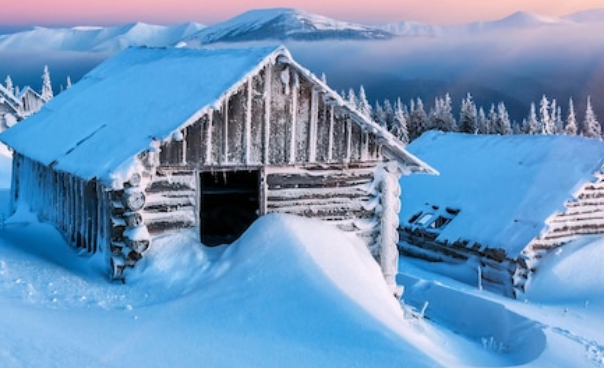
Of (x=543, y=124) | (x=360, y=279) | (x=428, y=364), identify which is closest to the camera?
(x=428, y=364)

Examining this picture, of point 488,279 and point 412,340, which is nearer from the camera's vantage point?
point 412,340

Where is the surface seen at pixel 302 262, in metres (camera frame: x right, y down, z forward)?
(0.00, 1.43, 12.03)

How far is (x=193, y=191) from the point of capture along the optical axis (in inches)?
546

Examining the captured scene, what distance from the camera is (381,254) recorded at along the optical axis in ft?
53.0

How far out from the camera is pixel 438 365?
9.04 meters

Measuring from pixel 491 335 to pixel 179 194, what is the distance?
27.1 feet

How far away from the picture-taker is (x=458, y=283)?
72.6 feet

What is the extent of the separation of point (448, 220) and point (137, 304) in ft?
51.8

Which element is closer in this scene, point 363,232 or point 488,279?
point 363,232

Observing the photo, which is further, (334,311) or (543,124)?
(543,124)

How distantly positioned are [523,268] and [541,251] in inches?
37.8

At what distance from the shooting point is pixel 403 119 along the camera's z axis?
249 ft

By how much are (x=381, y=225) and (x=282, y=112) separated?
3.90 m

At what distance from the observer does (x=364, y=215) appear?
52.4 ft

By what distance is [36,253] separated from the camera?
14.2 m

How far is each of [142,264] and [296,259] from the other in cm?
314

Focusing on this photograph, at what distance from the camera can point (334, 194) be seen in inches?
609

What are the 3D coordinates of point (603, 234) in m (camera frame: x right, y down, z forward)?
(9.96, 1.68, 22.07)

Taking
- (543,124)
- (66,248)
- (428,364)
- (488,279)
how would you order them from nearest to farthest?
1. (428,364)
2. (66,248)
3. (488,279)
4. (543,124)

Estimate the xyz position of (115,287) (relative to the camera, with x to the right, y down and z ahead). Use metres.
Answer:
(-3.54, 1.97, 12.48)

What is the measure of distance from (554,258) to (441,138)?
12.1m

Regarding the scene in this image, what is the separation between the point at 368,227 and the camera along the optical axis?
16.0 m
